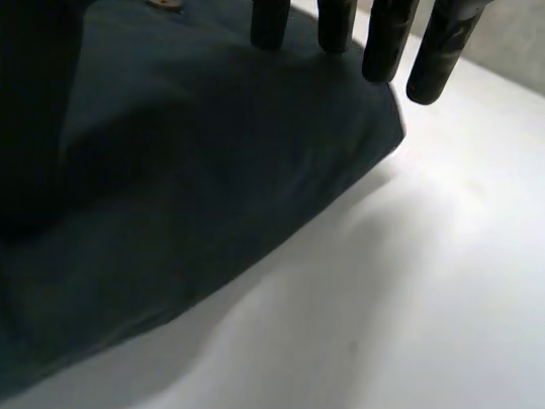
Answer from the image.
> What's the distance from my viewpoint to point [523, 54], in cm? No need to be exact. Digits only.
54
> What's the distance from my viewpoint to point [520, 86], in cm? No need to be exact. Digits only.
55
> What's the distance from my viewpoint to point [497, 112], in cm? No need to be exact. Digits only.
48
> What's the distance from my viewpoint to point [419, 13], in cm? No need to be exact. Digits only.
60
> What's the distance from my viewpoint to point [524, 57], in cm? No need to be exact. Digits only.
54
> What's the distance from my viewpoint to point [473, 73], in cm? No need to be exact. Digits only.
55
